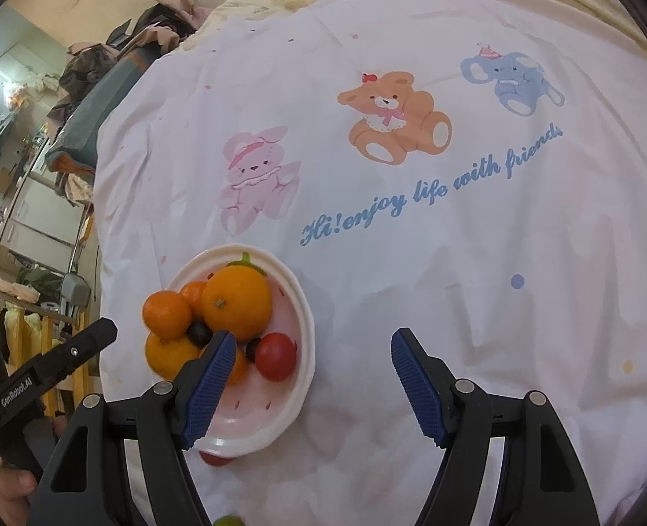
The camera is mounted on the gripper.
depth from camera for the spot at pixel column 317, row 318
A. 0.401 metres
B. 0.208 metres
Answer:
B.
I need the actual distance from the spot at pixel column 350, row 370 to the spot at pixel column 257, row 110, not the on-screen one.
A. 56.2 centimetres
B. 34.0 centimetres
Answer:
B.
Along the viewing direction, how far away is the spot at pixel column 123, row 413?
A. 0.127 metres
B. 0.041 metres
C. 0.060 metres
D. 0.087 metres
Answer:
C.
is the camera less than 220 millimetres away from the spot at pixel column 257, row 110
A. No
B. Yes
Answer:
A.
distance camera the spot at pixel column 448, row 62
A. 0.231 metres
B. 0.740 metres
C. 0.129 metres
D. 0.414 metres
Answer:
A.
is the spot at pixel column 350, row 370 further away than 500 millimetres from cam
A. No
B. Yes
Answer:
A.
